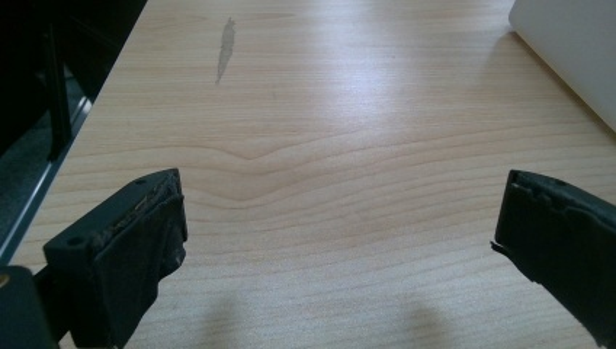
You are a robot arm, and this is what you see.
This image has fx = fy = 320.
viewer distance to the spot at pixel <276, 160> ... 6 in
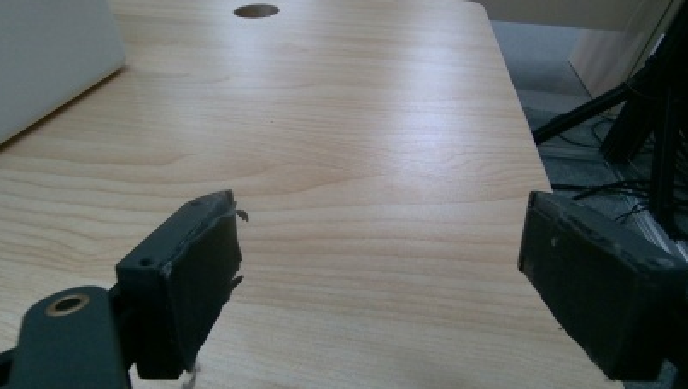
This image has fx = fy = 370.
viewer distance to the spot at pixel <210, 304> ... 3 in
